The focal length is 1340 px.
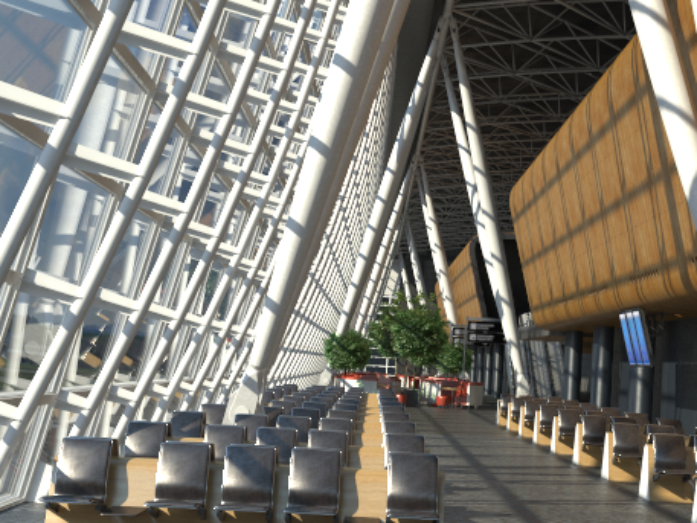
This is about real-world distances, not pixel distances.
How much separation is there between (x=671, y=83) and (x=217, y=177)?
716cm

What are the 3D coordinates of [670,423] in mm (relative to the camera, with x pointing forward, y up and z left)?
(23215, -2841, -5655)

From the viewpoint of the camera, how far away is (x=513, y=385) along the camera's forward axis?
194 ft

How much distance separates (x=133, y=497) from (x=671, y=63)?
42.5ft

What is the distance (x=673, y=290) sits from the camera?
25.4 metres

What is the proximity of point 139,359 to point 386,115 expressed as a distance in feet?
114

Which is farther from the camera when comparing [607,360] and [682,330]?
[607,360]

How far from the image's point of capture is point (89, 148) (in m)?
11.5

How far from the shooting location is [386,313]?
5275 centimetres

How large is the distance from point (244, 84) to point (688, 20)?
31.0ft

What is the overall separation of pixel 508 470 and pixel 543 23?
142 feet

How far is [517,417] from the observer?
3492cm

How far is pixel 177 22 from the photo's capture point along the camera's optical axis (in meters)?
14.3

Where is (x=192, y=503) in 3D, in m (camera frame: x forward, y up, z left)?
(10.50, -1.90, 1.21)

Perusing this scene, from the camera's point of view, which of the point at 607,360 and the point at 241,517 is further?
the point at 607,360

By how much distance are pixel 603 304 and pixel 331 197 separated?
14.4m

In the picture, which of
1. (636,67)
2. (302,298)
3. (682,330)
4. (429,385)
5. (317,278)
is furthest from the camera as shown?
(429,385)

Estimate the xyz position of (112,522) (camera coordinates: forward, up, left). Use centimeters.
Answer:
(1104, -214, 193)

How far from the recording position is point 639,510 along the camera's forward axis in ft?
52.0

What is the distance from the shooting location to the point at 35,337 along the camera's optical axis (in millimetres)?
12747

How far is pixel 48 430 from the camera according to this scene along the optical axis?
14.0 meters

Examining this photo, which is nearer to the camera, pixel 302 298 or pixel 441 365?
pixel 302 298

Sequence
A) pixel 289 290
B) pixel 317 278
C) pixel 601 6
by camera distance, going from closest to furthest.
pixel 289 290 → pixel 317 278 → pixel 601 6
